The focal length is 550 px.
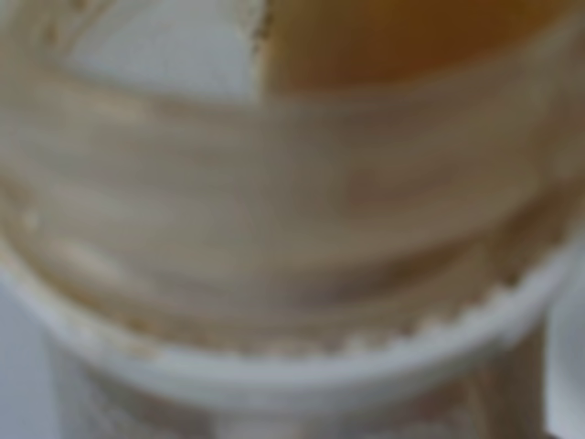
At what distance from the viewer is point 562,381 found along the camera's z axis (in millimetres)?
195
